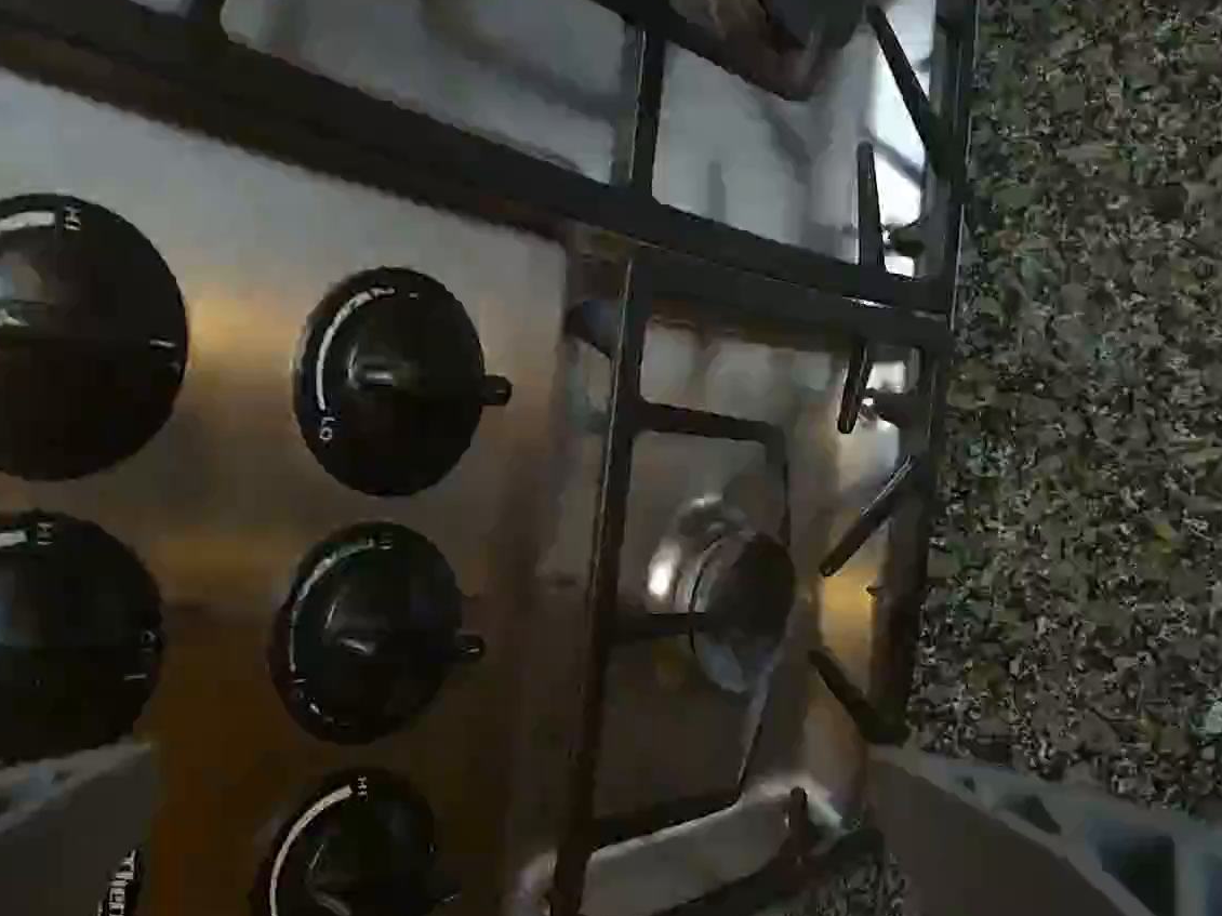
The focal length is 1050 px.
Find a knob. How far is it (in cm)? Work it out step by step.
Position in the image: (50, 334)
Edges: (47, 195), (47, 480)
Span in pixels = 480 - 195 = 285 px
Real span ≈ 6.8 cm
Depth = focal length * real span / span in pixels = 1050 * 6.8 / 285 = 25.1 cm
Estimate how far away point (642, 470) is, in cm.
39.1
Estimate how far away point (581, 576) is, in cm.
37.0
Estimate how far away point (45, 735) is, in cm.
24.9
